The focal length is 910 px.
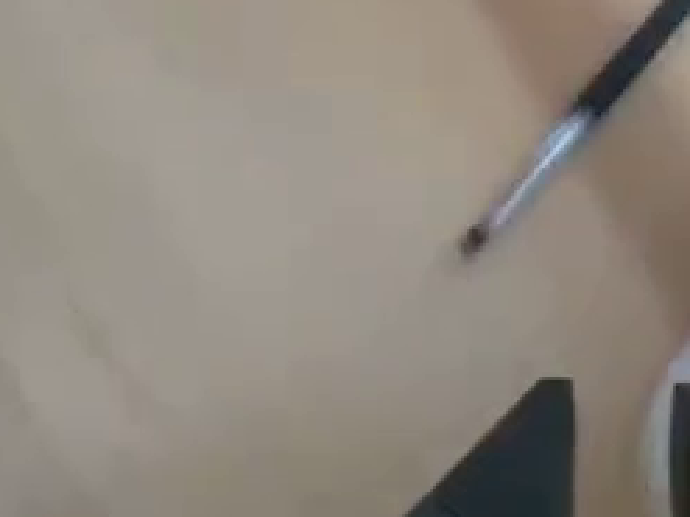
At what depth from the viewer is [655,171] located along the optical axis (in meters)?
0.188

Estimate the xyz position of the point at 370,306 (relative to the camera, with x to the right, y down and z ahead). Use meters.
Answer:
(0.005, 0.009, 0.178)

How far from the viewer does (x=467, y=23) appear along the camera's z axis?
7.57 inches

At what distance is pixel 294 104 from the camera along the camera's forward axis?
18.5 centimetres

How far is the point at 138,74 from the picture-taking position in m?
0.184

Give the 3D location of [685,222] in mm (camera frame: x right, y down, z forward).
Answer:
(73, -8, 187)

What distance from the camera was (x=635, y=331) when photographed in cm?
18.0

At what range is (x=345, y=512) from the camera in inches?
6.65

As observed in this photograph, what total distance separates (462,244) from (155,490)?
0.238ft

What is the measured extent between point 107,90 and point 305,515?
0.284 ft

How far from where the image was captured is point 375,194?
0.600 feet

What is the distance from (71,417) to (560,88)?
114 mm

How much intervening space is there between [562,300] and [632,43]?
0.197 ft

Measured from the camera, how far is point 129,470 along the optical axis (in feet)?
0.553

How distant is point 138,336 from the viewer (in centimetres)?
17.4

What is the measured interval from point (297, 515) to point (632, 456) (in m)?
0.067

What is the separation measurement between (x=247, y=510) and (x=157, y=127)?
0.073 m

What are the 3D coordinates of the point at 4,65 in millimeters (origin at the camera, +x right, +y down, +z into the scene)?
(-59, -34, 183)
